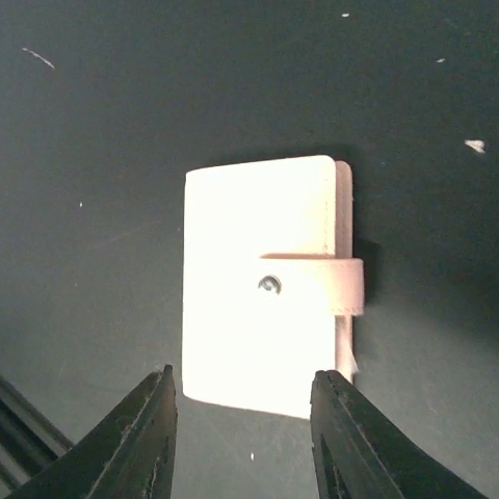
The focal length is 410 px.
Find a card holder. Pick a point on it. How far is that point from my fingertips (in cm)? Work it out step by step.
Where the fingertips would meet: pixel (243, 392), depth ≈ 9.6 cm
Card holder: pixel (273, 278), depth ≈ 16.8 cm
Ahead = object depth − fingertip depth = 16.8 − 9.6 = 7.2 cm
Right of the fingertips ≈ 1.4 cm
Down from the fingertips ≈ -2.2 cm
Straight-line distance = √(ahead² + right² + down²) = √(7.2² + 1.4² + (-2.2)²) = 7.7 cm
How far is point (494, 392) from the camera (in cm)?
14.4
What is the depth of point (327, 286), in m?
0.16
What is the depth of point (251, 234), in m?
0.17
